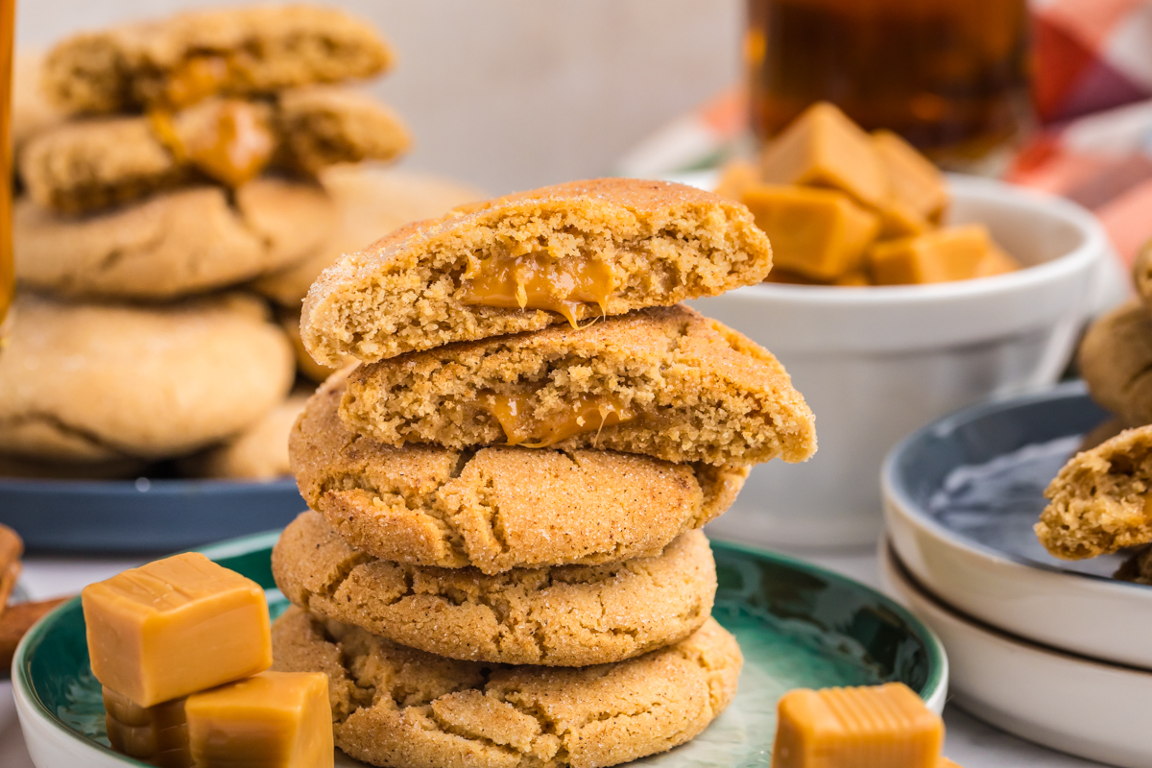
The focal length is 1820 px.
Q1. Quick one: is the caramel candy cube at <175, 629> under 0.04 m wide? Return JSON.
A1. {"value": true}

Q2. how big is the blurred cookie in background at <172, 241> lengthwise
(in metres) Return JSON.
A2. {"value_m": 0.073}

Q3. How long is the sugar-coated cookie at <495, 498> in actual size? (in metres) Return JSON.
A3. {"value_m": 0.066}

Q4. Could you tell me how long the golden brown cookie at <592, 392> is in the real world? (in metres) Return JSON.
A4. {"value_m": 0.071}

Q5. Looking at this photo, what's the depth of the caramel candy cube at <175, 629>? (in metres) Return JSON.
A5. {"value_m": 0.262}

